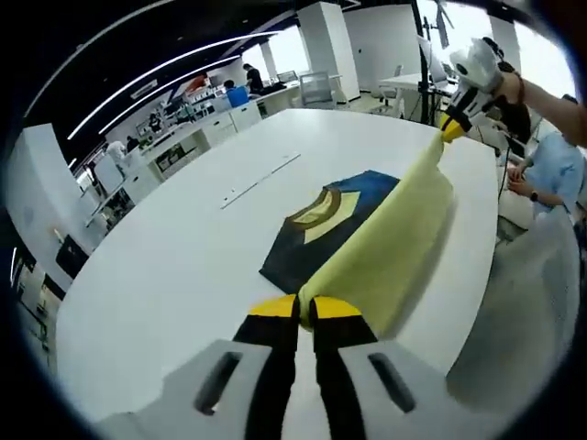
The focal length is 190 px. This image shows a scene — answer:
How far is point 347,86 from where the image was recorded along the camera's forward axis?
3550 millimetres

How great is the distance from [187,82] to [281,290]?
6815 millimetres

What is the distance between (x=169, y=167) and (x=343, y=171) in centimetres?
457.7

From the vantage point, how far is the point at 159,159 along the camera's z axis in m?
3.46

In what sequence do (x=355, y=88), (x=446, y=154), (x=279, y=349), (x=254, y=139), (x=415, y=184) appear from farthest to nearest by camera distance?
(x=355, y=88) → (x=254, y=139) → (x=446, y=154) → (x=415, y=184) → (x=279, y=349)

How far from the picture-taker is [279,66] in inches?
172.34

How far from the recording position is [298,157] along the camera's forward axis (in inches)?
23.08

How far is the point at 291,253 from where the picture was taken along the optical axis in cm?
32.5

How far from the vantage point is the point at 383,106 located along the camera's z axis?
117.56 inches

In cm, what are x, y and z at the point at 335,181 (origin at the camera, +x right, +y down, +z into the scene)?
(7.9, -8.4, 45.1)

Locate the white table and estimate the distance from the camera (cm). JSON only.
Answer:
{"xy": [183, 238], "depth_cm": 44.1}

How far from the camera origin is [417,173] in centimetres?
20.4

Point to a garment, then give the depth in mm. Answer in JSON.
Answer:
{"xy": [336, 220], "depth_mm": 355}

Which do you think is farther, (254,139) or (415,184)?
(254,139)

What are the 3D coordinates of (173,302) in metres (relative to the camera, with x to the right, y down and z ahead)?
(-0.264, 0.176, 0.307)

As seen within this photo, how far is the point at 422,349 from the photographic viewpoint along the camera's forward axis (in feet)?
0.55

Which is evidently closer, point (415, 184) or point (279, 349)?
point (279, 349)

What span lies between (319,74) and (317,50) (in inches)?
67.67

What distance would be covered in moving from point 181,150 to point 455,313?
4.98 m
